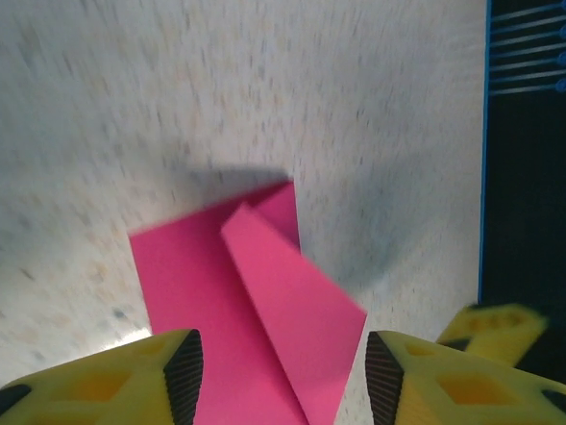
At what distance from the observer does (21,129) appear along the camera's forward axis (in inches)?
4.14

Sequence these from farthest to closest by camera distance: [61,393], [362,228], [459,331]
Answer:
[362,228], [459,331], [61,393]

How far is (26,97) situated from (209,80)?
7.0 cm

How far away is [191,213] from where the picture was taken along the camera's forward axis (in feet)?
0.506

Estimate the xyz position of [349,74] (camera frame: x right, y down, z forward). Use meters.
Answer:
(0.043, -0.090, 0.244)

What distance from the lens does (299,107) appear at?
0.674 ft

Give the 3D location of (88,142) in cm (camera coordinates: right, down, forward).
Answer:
(-6.3, -2.3, 12.0)

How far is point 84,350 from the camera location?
0.124m

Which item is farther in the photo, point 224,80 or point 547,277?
point 547,277

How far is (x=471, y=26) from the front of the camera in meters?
0.468

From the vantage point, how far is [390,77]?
29.4 cm

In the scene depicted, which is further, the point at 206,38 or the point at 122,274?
the point at 206,38

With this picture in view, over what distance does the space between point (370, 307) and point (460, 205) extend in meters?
0.265

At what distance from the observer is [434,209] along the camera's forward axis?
405 mm

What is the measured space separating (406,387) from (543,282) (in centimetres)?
69.3

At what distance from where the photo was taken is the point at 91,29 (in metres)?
0.118

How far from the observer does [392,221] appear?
1.039 feet

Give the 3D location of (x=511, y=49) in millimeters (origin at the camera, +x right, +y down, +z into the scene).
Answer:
(357, -254, 580)

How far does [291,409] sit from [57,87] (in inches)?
7.85

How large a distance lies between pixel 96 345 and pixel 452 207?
0.432m

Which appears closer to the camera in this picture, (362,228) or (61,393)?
(61,393)

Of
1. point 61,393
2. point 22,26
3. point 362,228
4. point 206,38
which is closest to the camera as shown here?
point 61,393

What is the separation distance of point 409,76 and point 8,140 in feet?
1.002
